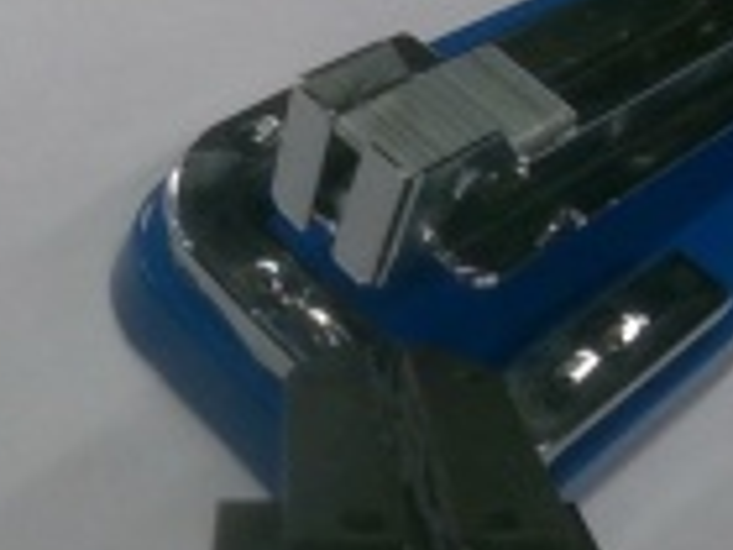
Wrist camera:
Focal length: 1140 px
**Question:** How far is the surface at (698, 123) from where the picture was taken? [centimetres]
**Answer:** 13.6 centimetres from the camera.

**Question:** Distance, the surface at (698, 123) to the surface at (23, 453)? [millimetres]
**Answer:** roughly 85 millimetres

